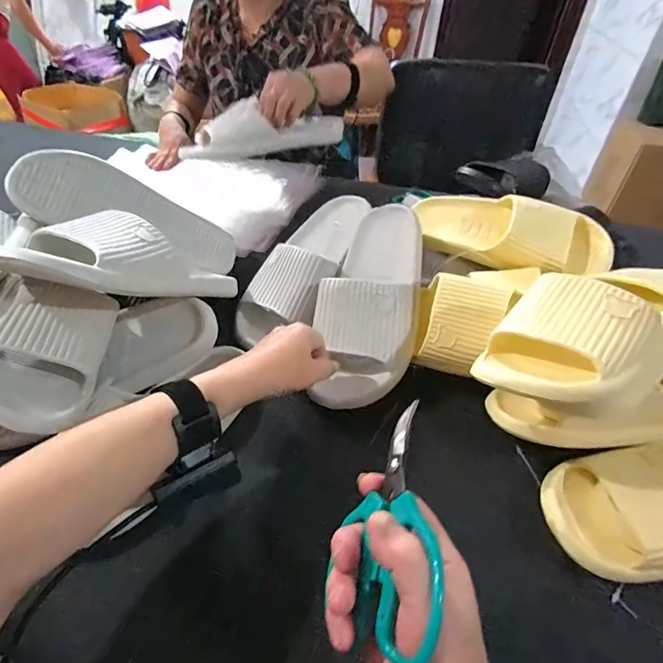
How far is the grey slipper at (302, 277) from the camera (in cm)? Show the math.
Edge pixels: (331, 199), (251, 347)
True size across the line of sight ≈ 22.3 cm
Size in pixels = √((331 - 251)² + (347 - 199)²) = 168 px
Focal length ≈ 420 px
Depth = focal length × true size / size in pixels = 420 × 22.3 / 168 = 55.8 cm
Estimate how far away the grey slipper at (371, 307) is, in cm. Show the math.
Edge pixels: (373, 208), (357, 408)
True size across the line of sight ≈ 23.8 cm
Size in pixels = √((373 - 357)² + (408 - 208)²) = 201 px
Depth = focal length × true size / size in pixels = 420 × 23.8 / 201 = 49.7 cm
